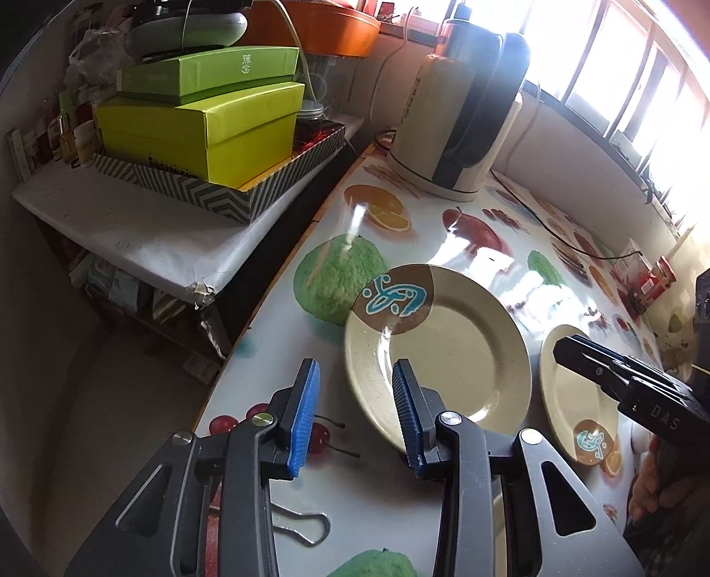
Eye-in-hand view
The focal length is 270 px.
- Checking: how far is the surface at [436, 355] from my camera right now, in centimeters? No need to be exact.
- 18 centimeters
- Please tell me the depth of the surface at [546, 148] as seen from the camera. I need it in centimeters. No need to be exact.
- 40 centimeters
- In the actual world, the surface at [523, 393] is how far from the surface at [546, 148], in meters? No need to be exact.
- 0.53 meters
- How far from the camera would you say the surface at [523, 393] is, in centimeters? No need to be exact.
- 16 centimeters
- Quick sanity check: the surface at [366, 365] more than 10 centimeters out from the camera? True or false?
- True
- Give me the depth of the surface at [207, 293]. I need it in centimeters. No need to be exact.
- 18 centimeters
